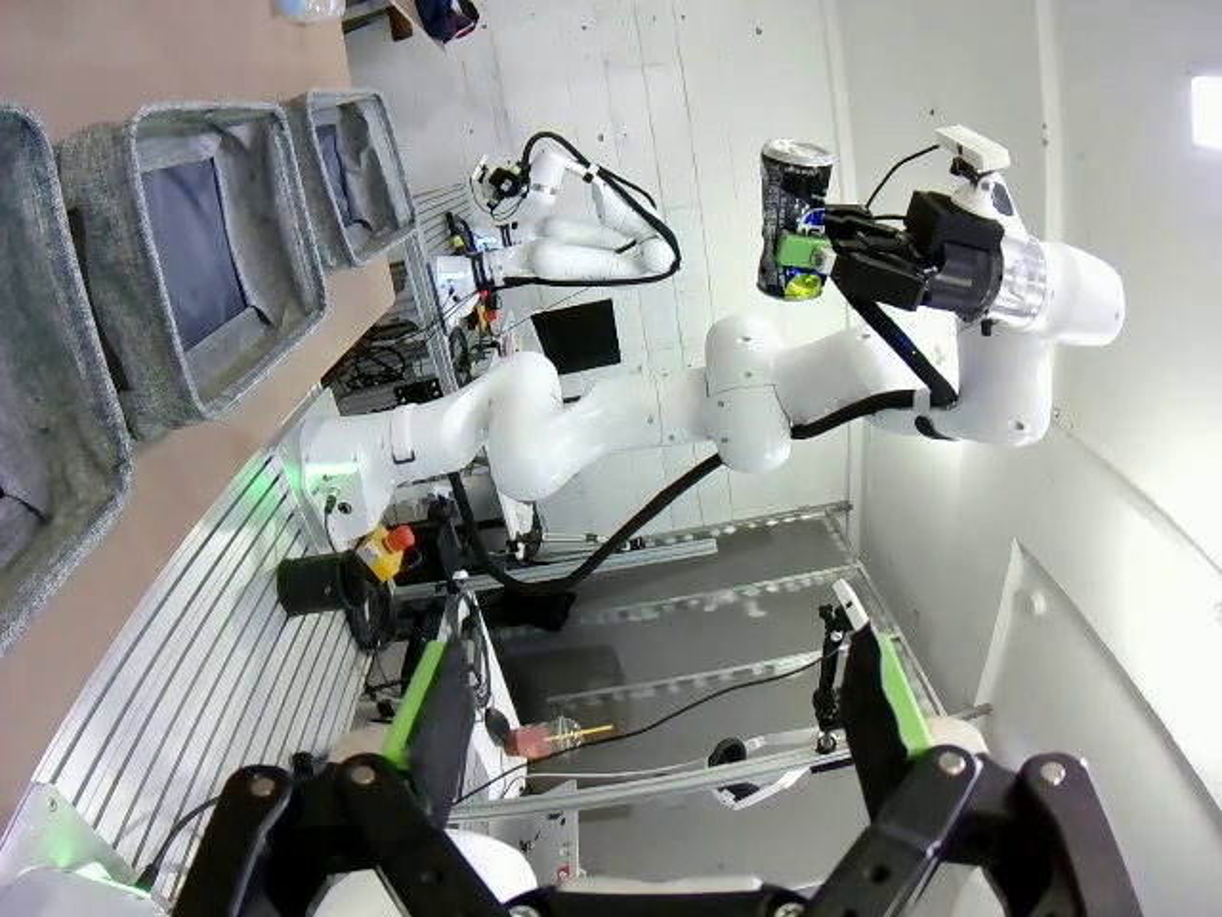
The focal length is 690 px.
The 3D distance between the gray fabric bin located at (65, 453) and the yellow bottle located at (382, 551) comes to 81 cm.
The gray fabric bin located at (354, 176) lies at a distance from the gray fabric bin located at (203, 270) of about 44 cm.
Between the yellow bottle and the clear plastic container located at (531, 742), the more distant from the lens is the clear plastic container.
